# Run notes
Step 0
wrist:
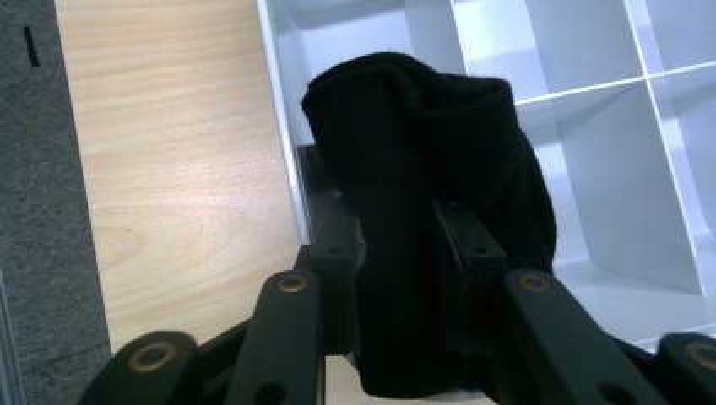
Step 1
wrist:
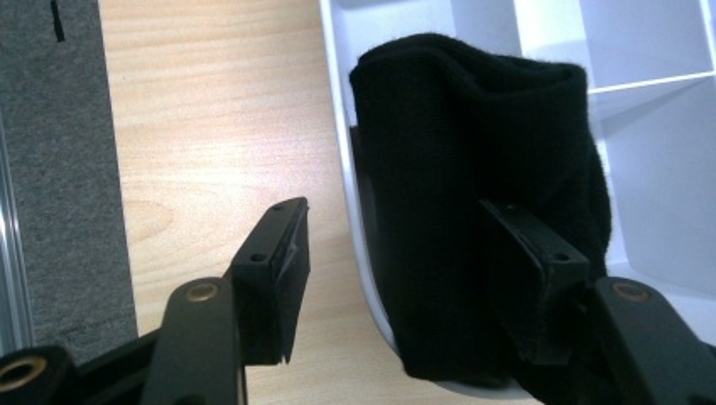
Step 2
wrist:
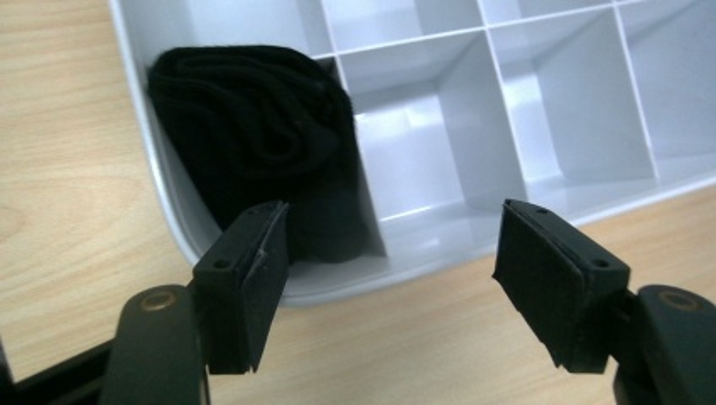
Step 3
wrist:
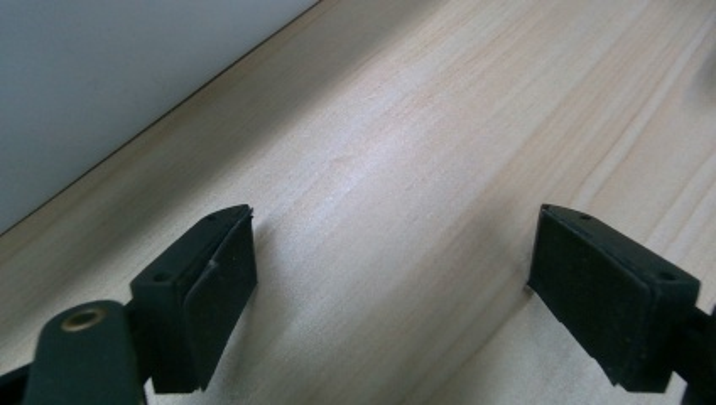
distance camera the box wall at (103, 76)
84 mm
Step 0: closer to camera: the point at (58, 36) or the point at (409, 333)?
the point at (409, 333)
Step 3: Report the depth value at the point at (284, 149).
114 mm
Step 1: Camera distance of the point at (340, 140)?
91 mm
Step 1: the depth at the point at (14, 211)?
876 mm
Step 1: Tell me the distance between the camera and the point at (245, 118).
172 mm
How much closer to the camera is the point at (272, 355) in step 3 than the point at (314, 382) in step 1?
73 mm
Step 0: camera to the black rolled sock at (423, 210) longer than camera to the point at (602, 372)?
yes
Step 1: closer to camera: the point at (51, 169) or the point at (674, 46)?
the point at (674, 46)
